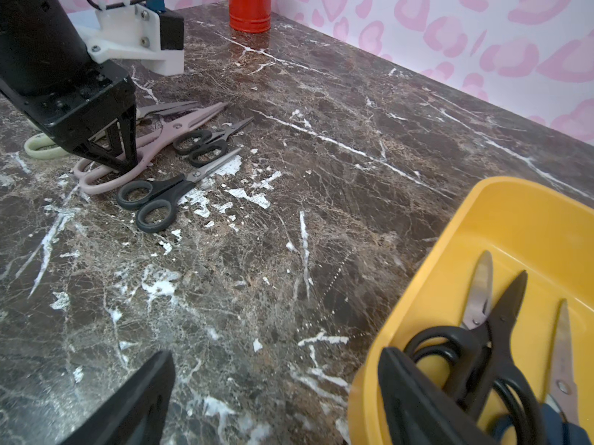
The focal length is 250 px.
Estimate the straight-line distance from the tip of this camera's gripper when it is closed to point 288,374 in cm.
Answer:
8.6

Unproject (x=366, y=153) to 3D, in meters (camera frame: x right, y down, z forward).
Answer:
(0.087, -0.082, 0.328)

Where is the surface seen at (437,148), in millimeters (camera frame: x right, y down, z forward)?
(186, -93, 355)

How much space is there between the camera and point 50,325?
15.8 cm

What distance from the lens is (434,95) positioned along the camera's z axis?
17.78 inches

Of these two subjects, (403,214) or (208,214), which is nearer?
(208,214)

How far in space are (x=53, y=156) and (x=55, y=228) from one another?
0.09 m

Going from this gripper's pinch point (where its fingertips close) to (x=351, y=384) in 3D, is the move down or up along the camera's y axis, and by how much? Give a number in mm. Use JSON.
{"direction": "down", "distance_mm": 51}

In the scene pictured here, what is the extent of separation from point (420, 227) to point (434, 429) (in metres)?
0.22

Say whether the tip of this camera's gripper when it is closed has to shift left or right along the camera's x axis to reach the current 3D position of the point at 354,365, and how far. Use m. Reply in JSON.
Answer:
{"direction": "right", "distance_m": 0.048}

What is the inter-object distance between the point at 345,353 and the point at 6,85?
0.30 meters

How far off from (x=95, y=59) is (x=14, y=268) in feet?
0.54

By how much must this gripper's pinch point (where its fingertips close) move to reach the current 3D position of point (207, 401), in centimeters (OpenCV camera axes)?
(-4.7, 5.4, 5.7)

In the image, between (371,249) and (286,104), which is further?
(286,104)

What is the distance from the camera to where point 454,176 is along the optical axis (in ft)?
1.07

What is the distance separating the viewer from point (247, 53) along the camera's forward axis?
457 mm

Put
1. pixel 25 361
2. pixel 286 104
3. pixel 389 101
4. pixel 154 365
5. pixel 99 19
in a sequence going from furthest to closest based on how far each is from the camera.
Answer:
pixel 389 101
pixel 286 104
pixel 99 19
pixel 25 361
pixel 154 365

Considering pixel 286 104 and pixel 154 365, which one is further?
pixel 286 104

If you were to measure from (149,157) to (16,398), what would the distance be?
0.21 m

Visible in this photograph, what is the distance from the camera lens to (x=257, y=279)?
204mm

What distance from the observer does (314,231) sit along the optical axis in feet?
0.79

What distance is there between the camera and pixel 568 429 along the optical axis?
6.66 inches

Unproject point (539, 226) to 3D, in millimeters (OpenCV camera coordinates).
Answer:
(200, 3, 229)

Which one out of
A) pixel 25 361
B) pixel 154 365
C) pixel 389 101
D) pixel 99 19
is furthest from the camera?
pixel 389 101

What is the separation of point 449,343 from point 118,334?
0.23 metres

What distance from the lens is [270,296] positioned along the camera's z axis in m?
0.20

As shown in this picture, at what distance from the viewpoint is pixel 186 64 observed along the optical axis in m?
0.40
